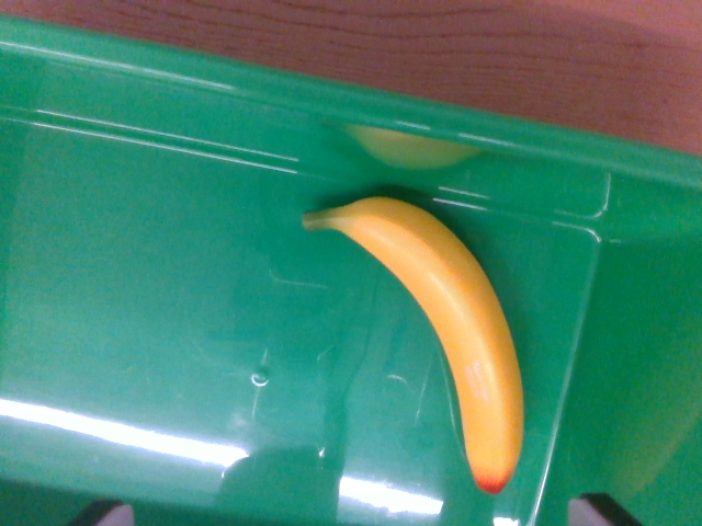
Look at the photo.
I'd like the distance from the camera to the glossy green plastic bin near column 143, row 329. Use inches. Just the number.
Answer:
14.5
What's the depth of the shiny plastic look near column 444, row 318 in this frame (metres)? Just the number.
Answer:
0.340
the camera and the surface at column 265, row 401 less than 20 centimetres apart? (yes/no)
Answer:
No.
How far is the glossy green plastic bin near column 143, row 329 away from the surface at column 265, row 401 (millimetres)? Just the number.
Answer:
78
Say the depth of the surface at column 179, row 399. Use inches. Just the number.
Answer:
14.7
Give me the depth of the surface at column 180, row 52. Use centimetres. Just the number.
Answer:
22.0
